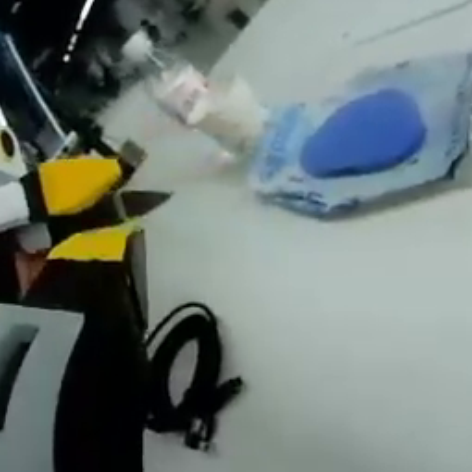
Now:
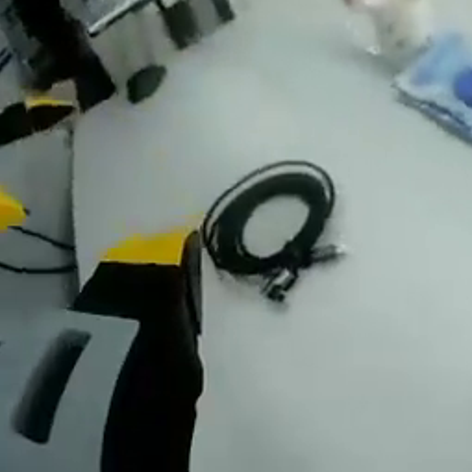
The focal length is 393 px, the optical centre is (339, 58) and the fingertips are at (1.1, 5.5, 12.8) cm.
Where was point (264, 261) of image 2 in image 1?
[179, 414]
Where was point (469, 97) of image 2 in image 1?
[318, 169]
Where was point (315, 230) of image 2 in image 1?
[213, 370]
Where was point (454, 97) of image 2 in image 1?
[305, 176]
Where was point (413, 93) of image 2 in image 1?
[265, 190]
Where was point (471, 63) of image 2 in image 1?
[312, 131]
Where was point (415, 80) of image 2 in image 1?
[266, 174]
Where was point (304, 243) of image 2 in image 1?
[205, 386]
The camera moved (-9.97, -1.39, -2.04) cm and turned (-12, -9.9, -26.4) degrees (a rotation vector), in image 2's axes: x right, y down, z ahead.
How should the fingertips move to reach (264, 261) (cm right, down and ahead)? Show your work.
Same point in image 1: (179, 414)
Lens distortion: too large to triangulate
Depth ≈ 23.3 cm
Right of the camera ≈ -5.0 cm
Down from the camera ≈ 13.5 cm
From the fingertips = (right, down, depth) - fingertips = (-5.0, 13.5, 23.3) - (1.1, 5.5, 12.8) = (-6.1, 8.0, 10.5) cm
Between the fingers? no
